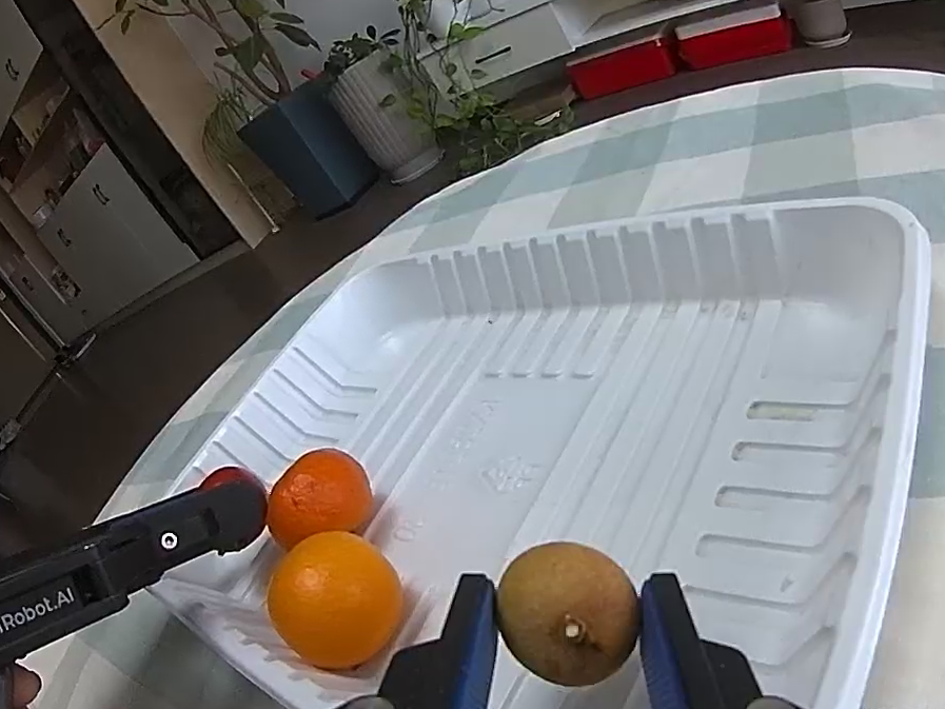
Input: Width across the brownish-green fruit at [564, 599], please.
Output: Approximately 1.0 inches.
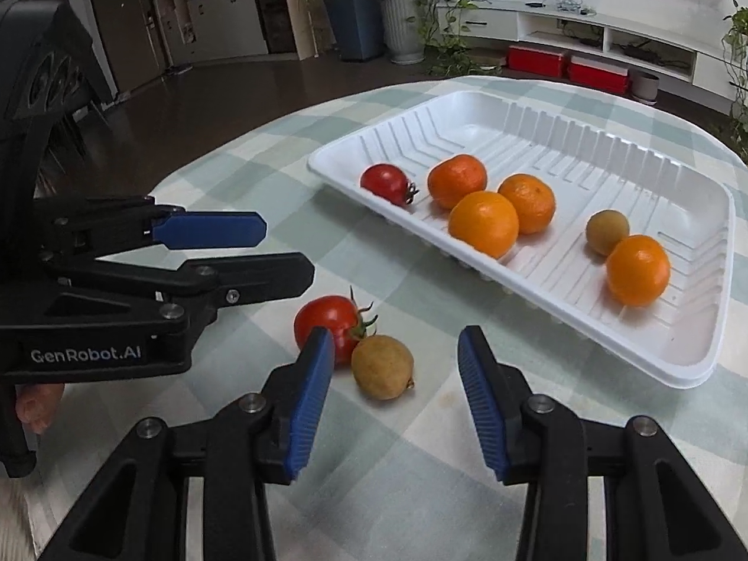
Input: Width across the brown fruit at [381, 363], please.
Output: Approximately 1.0 inches.
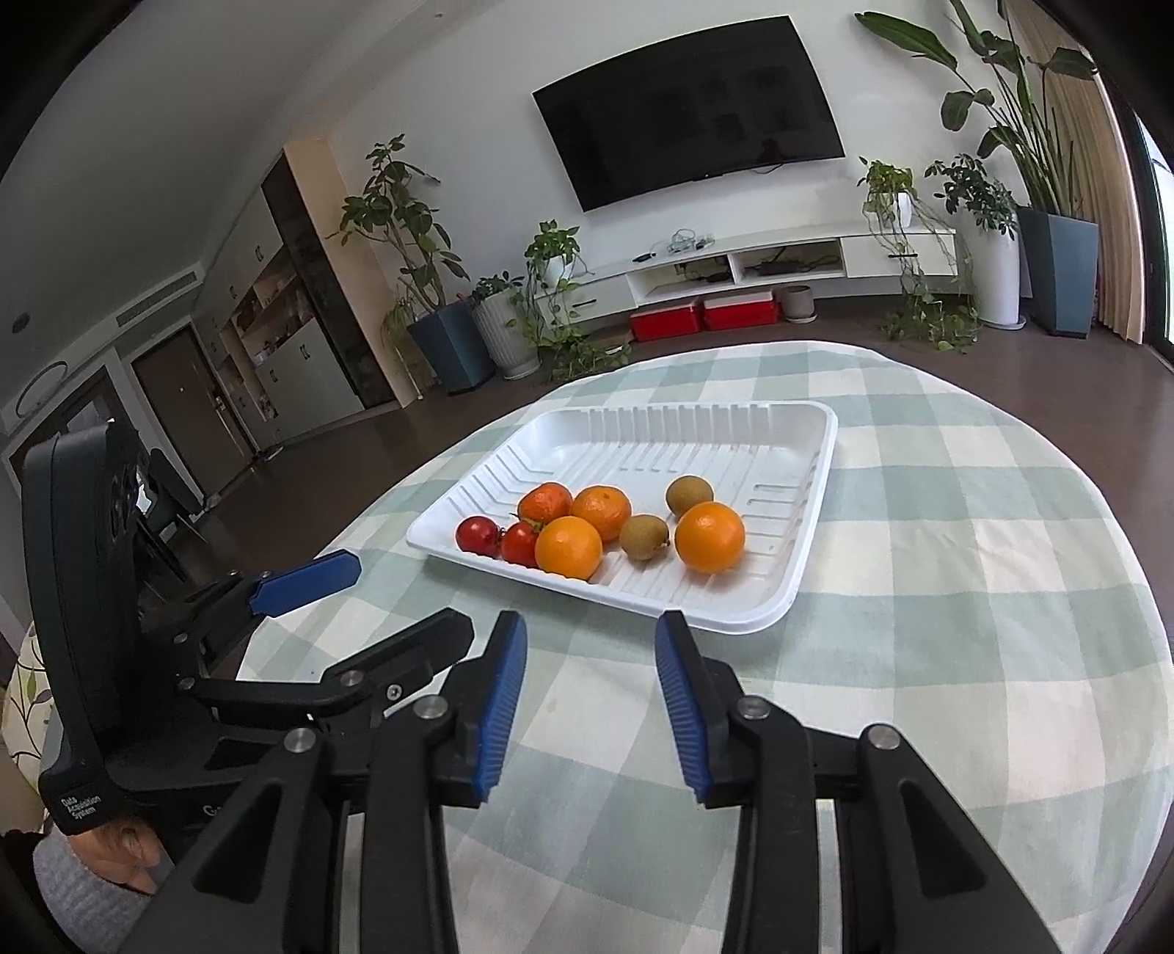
Input: Width across the brown-green fruit at [646, 534], please.
Output: Approximately 1.1 inches.
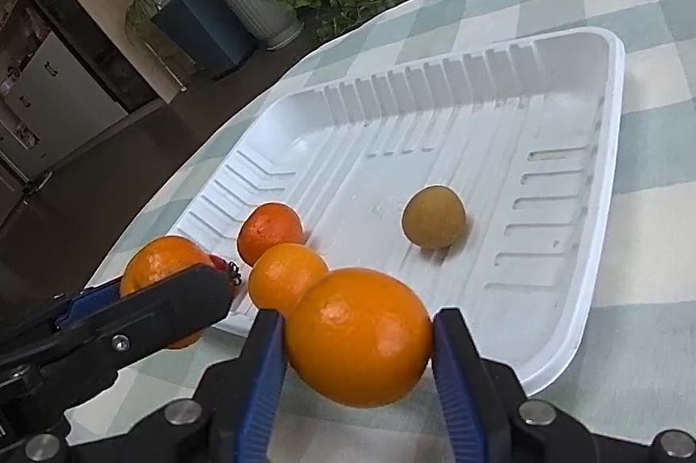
Input: Width across the smooth orange at [357, 333], please.
Output: Approximately 1.4 inches.
